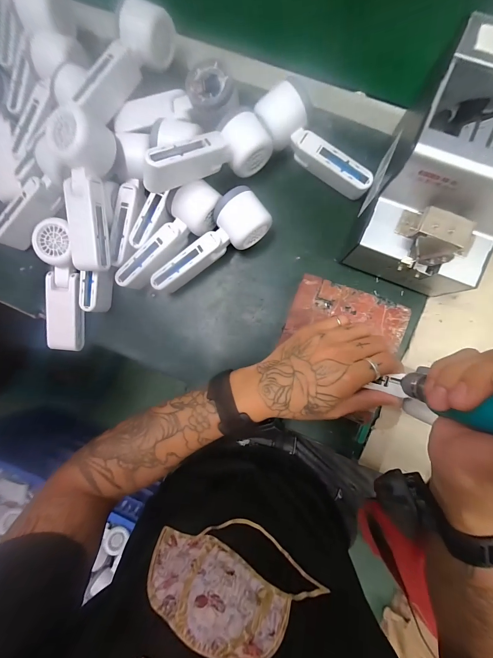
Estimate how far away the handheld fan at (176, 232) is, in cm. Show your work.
Opposite edges: (210, 186), (133, 289)
True size: about 16.5 cm
Size in pixels = sqrt((210 - 133)^2 + (289 - 186)^2) = 129 px
Focal length: about 280 px
Depth = focal length * true size / size in pixels = 280 * 16.5 / 129 = 35.8 cm
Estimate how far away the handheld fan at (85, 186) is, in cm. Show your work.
Opposite edges: (72, 101), (108, 270)
True size: about 19.8 cm
Size in pixels = sqrt((108 - 72)^2 + (270 - 101)^2) = 173 px
Depth = focal length * true size / size in pixels = 280 * 19.8 / 173 = 32.0 cm
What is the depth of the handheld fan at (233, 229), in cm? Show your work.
Opposite edges: (155, 290), (253, 192)
True size: about 17.7 cm
Size in pixels = sqrt((253 - 155)^2 + (290 - 192)^2) = 139 px
Depth = focal length * true size / size in pixels = 280 * 17.7 / 139 = 35.7 cm
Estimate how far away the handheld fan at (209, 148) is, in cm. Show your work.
Opposite edges: (144, 186), (269, 134)
True size: about 15.6 cm
Size in pixels = sqrt((269 - 144)^2 + (186 - 134)^2) = 135 px
Depth = focal length * true size / size in pixels = 280 * 15.6 / 135 = 32.4 cm
